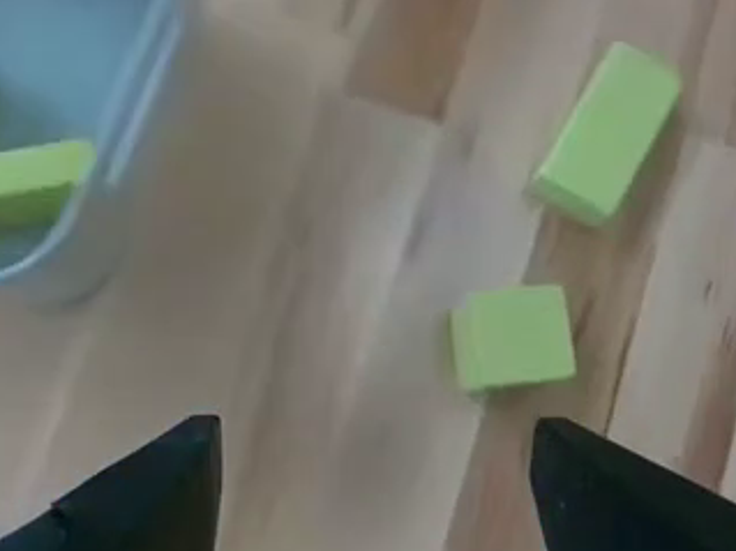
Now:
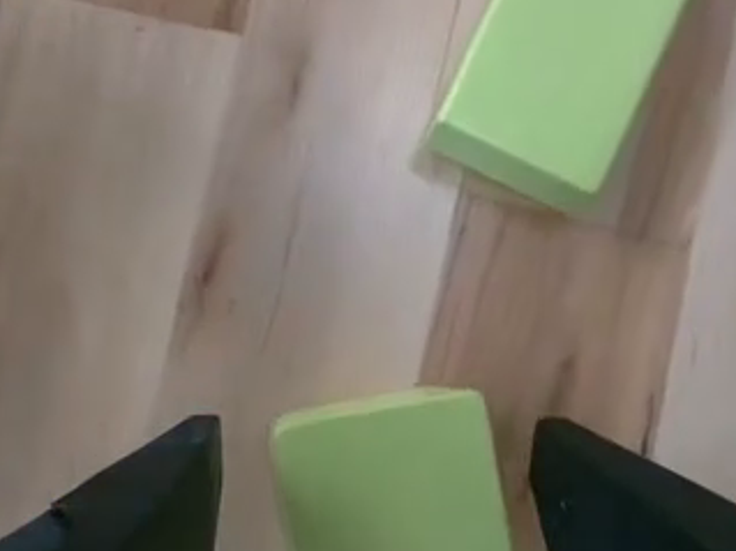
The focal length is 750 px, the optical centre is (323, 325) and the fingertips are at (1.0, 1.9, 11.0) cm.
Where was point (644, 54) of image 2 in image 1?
[637, 157]
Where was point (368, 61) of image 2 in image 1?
[501, 147]
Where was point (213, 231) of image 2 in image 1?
[421, 218]
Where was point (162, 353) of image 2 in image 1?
[392, 275]
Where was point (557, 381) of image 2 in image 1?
[584, 310]
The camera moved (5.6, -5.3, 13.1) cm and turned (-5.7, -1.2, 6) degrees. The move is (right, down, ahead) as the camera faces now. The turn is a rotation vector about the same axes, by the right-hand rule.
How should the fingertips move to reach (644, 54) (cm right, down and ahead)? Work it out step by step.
Same point in image 1: (637, 157)
Lens distortion: small, but the point shifts too little to triangulate reliably
Estimated depth: about 12.4 cm
Right of the camera = (x - centre x) * depth / focal length = (644 - 323) * 12.4 / 750 = 5.3 cm
Down from the camera = (y - centre y) * depth / focal length = (54 - 325) * 12.4 / 750 = -4.5 cm
From the fingertips = (right, down, depth) - fingertips = (5.3, -4.5, 12.4) - (1.0, 1.9, 11.0) = (4.3, -6.4, 1.4) cm
If I closed now, would that point be between the fingertips? no
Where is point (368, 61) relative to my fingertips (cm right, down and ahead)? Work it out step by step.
Same point in image 1: (501, 147)
Lens distortion: small
Corrected for the turn = (501, 147) rotated by (5.7, 1.2, -6) degrees = (499, 46)
Shift in x = 499 - 368 = 131 px
Pixels from centre = 499 - 323 = 176 px
Depth = (focal length * move right - pixels from centre * move ahead) / shift = (750 * 5.6 - 176 * 13.1) / 131 = (4200 - 2305.6) / 131 = 1894.4 / 131 = 14.5 cm
Right of the camera = (x - centre x) * depth / focal length = (368 - 323) * 14.5 / 750 = 0.9 cm
Down from the camera = (y - centre y) * depth / focal length = (61 - 325) * 14.5 / 750 = -5.1 cm
From the fingertips = (right, down, depth) - fingertips = (0.9, -5.1, 14.5) - (1.0, 1.9, 11.0) = (-0.1, -7.0, 3.5) cm
If I closed now, would that point be between the fingertips? no
